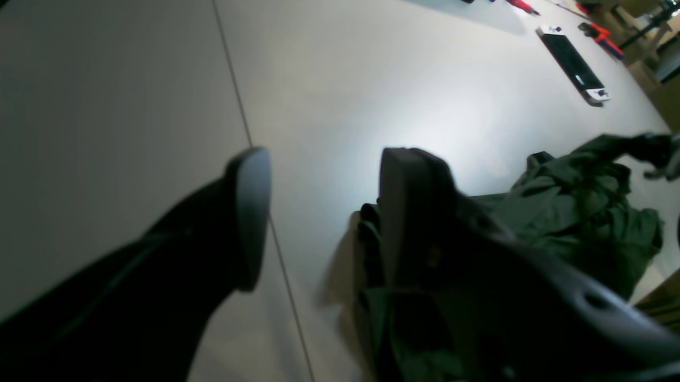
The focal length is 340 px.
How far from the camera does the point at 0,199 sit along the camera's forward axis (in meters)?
0.20

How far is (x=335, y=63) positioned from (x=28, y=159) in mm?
308

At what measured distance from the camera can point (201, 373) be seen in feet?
0.68

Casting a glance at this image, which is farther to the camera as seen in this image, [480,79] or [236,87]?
[480,79]

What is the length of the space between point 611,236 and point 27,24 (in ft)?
2.36

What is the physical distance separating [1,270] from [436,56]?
1.812 ft

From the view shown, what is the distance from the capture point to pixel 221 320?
8.89 inches

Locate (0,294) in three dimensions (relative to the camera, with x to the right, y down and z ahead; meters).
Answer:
(-0.188, 0.058, 0.179)

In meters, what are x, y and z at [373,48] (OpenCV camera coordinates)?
(0.045, -0.192, 0.462)

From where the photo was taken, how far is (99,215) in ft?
0.72

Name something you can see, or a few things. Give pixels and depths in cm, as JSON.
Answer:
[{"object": "table", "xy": [426, 121], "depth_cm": 44.4}]

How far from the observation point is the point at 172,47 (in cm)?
30.7

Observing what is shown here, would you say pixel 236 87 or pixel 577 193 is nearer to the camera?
pixel 236 87

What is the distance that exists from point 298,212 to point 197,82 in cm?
14.8

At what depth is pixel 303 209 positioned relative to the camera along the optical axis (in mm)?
297

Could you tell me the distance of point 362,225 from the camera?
0.31 metres

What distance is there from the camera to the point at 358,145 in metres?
0.36

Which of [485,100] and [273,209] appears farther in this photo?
[485,100]
